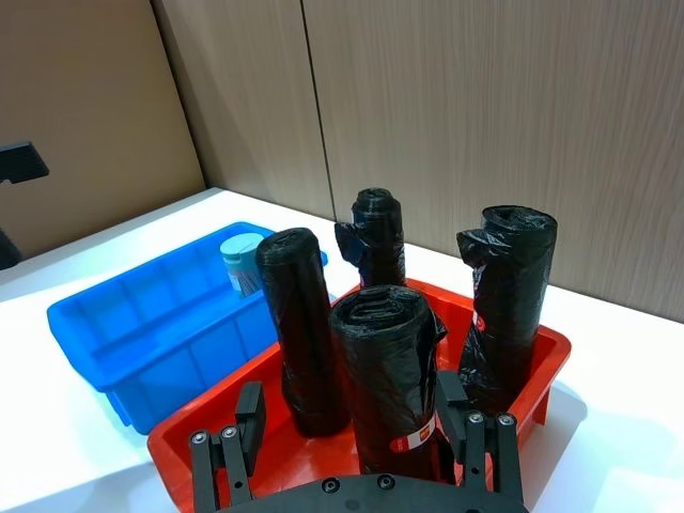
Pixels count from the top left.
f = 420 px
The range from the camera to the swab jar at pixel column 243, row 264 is 0.450 meters.
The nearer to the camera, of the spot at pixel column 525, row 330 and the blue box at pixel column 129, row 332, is the spot at pixel column 525, row 330.
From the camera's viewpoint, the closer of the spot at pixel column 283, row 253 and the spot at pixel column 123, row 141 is the spot at pixel column 283, row 253.
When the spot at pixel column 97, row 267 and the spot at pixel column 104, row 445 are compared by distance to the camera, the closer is the spot at pixel column 104, row 445.
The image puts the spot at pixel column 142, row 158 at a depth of 0.833 meters.
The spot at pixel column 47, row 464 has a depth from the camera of 0.346 meters.
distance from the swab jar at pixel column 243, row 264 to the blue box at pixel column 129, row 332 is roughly 0.160 meters
